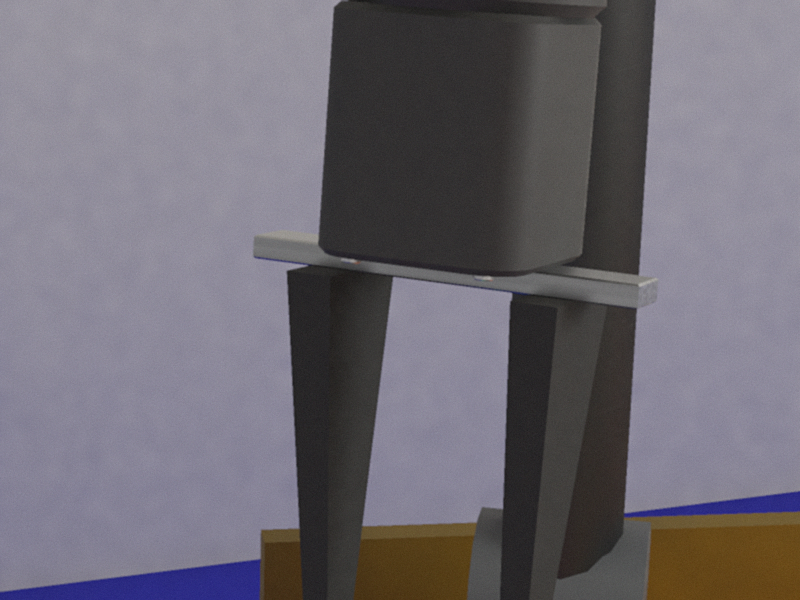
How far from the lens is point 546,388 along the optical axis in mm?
493

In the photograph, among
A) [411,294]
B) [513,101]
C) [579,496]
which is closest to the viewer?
[513,101]

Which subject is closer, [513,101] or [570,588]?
[513,101]

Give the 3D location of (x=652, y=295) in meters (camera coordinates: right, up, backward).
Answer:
(0.060, 0.001, -0.501)

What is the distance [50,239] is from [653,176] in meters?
1.086

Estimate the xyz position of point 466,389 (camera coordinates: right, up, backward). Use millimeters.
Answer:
(117, -157, -3704)

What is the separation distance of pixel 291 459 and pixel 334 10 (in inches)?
123.36

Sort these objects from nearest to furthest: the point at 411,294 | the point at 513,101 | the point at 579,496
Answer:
the point at 513,101
the point at 579,496
the point at 411,294

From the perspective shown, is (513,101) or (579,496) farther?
(579,496)

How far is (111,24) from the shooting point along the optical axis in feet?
10.784

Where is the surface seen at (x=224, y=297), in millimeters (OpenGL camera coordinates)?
(-289, 4, -3480)

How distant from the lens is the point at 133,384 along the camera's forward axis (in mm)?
3457

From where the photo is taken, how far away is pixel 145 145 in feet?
11.021

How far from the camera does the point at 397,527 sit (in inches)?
48.49

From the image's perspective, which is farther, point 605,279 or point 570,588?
point 570,588

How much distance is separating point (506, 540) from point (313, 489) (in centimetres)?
5.2

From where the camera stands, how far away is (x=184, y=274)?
135.51 inches

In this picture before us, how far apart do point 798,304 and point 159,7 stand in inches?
53.69

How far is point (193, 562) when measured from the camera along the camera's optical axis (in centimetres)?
358.4

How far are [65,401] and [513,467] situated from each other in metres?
2.975

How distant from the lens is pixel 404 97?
0.486m

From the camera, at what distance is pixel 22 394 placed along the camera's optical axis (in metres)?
3.387

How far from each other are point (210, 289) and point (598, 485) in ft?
8.120
